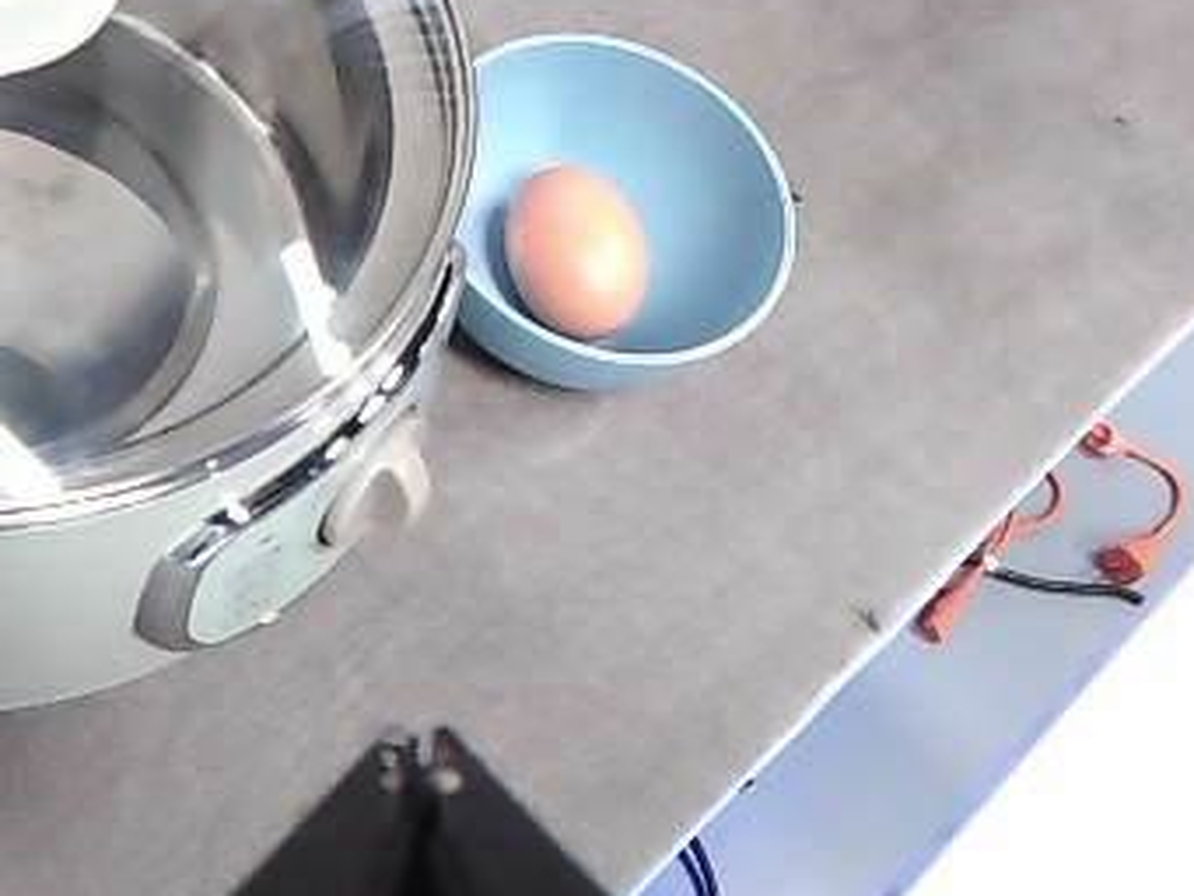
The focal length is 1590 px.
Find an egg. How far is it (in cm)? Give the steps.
Pixel: (575, 239)
Edges: (505, 252), (646, 252)
Size in the image = 646 − 505 = 141 px
True size ≈ 4.4 cm
Depth = focal length × true size / size in the image = 1590 × 4.4 / 141 = 49.6 cm
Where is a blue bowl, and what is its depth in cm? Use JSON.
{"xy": [607, 106], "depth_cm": 51.6}
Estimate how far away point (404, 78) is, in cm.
39.2
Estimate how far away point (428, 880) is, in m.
0.110
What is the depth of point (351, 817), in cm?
11.2
